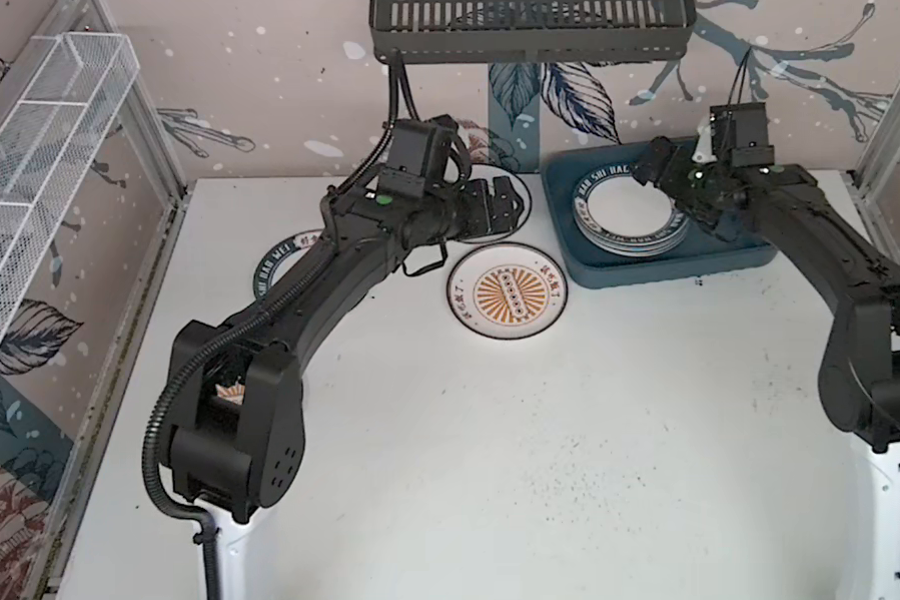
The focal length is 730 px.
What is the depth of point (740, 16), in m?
1.044
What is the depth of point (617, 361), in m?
1.008
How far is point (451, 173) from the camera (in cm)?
80.8
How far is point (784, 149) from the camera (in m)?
1.207
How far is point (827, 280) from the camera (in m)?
0.666
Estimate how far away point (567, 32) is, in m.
1.067
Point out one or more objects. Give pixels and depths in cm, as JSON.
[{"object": "orange sunburst plate back", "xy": [499, 290], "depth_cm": 107.9}, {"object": "black hanging wire basket", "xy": [642, 7], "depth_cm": 95.1}, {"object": "teal plastic bin", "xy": [701, 252], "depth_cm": 107.9}]
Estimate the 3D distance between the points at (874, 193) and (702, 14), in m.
0.487
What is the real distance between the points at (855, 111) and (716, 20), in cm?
30.7
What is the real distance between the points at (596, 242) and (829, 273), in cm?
46.9
